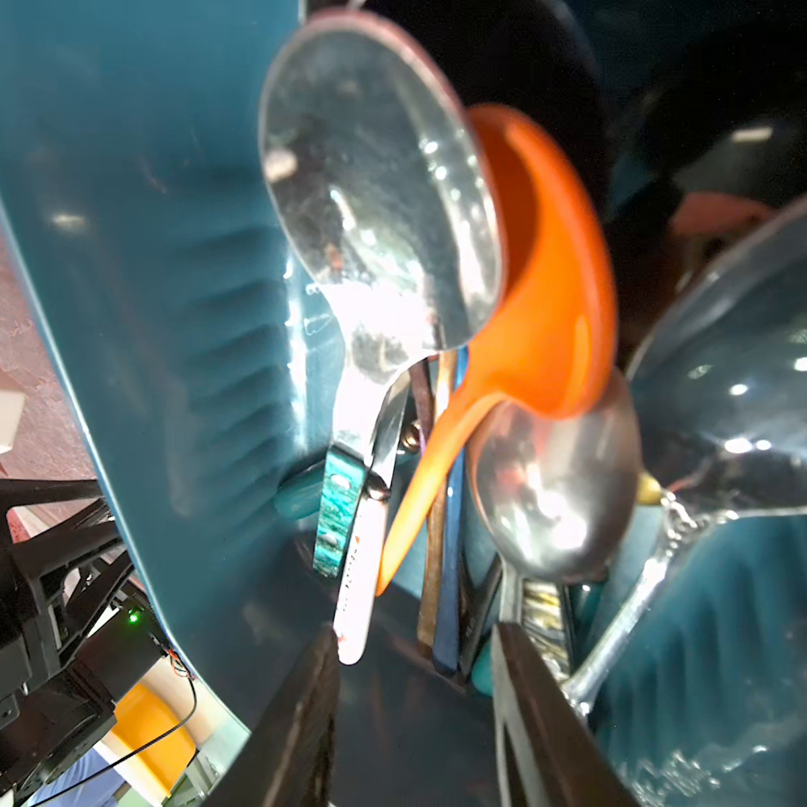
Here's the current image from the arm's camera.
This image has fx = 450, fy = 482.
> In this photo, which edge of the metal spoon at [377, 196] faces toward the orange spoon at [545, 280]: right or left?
right
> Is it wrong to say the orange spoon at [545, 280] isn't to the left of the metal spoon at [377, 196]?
no
